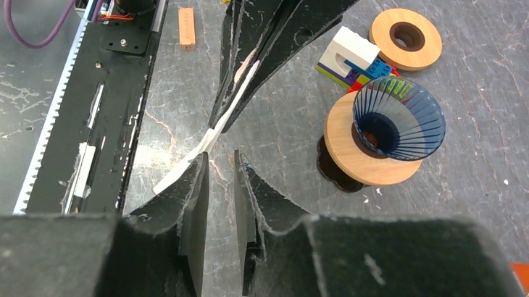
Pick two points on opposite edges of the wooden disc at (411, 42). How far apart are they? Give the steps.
Real size ≈ 12.0 cm
Edges: (374, 20), (437, 58)
Apparent size = √((437 − 374)² + (58 − 20)²) = 74 px
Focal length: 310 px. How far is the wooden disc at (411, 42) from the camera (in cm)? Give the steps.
Distance = focal length × real size / apparent size = 310 × 12.0 / 74 = 50.3 cm
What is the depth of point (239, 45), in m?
0.16
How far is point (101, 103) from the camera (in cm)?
46.0
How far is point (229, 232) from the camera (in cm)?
40.9
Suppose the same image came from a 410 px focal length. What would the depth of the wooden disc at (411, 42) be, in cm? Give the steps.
Distance = focal length × real size / apparent size = 410 × 12.0 / 74 = 66.5 cm
